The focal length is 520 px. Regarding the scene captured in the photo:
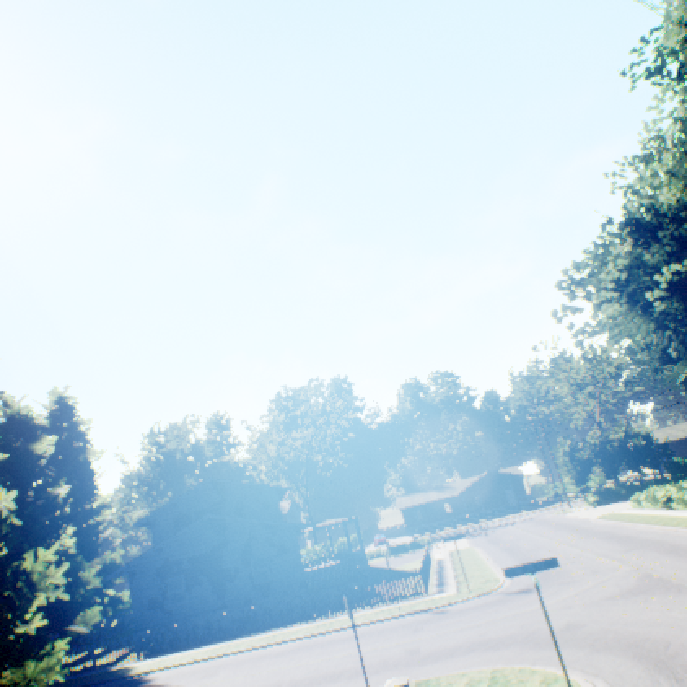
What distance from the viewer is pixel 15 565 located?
11.9m

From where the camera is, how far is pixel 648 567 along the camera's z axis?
18.7 metres

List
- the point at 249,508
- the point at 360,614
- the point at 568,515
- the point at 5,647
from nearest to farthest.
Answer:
the point at 5,647 → the point at 360,614 → the point at 249,508 → the point at 568,515

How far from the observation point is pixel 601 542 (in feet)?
88.9

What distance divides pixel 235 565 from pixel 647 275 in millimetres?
26725

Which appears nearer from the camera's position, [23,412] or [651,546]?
[651,546]

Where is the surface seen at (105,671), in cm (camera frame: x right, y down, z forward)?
(-1161, 1602, 2390)

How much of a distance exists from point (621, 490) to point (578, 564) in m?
34.3

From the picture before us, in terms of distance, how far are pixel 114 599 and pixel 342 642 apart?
140 feet

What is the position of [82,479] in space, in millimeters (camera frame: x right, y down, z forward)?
(-27692, 14593, 53360)

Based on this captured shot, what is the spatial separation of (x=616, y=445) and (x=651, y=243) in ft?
117

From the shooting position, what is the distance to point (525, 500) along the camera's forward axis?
78.2m

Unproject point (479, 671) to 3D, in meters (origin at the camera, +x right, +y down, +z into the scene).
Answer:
(3.15, 7.69, 11.72)

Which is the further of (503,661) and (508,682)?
(503,661)

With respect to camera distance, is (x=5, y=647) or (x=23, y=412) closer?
(x=5, y=647)

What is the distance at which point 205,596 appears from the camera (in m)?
29.9

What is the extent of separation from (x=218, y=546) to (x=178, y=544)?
2.45 meters

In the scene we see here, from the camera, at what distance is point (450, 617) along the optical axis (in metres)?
18.3

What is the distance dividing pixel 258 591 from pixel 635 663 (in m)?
24.6

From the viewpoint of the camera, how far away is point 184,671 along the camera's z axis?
2003cm

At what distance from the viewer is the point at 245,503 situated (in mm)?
41595

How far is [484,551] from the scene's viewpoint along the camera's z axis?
3641 cm

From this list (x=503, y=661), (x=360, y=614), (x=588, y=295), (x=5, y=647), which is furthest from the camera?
(x=588, y=295)
